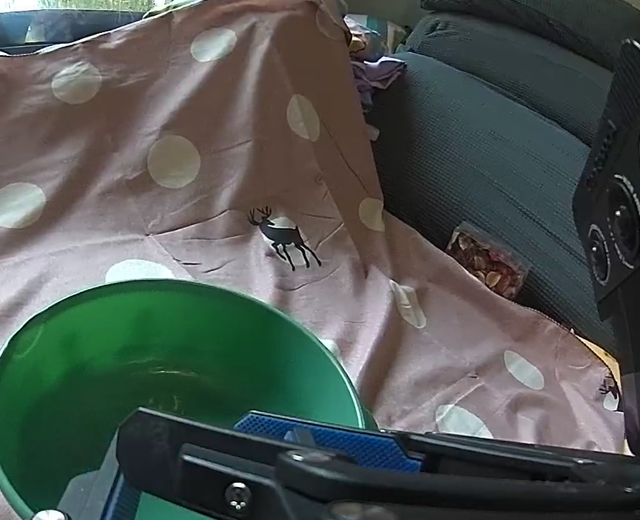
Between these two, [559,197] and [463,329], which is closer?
[463,329]

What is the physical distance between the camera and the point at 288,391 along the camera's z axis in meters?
0.29

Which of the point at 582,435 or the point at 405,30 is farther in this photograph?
the point at 405,30

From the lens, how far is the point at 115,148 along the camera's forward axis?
48.9 centimetres

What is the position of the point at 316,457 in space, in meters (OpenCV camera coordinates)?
(0.000, 0.032, 0.066)

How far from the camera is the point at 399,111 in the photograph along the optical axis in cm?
75.3

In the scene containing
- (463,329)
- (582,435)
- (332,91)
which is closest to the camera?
(582,435)

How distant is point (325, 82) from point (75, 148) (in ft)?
1.16

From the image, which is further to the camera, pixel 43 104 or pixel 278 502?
pixel 43 104

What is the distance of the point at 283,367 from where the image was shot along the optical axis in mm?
288

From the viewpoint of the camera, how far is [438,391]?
410 mm

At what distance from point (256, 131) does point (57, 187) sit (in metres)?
0.26

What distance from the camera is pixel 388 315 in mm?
458

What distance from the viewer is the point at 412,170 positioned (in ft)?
2.28

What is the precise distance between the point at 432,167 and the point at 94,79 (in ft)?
1.68

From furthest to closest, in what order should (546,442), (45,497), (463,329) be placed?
1. (463,329)
2. (546,442)
3. (45,497)

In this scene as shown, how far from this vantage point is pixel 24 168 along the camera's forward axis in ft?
1.36

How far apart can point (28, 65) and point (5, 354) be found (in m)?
0.46

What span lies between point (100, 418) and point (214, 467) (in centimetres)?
22.5

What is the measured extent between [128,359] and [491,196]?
1.859ft

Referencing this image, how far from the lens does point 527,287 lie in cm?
58.7

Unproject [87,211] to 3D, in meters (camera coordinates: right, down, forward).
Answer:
(-0.255, -0.061, 0.443)

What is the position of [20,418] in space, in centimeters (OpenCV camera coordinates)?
(-16.4, 8.5, 19.1)
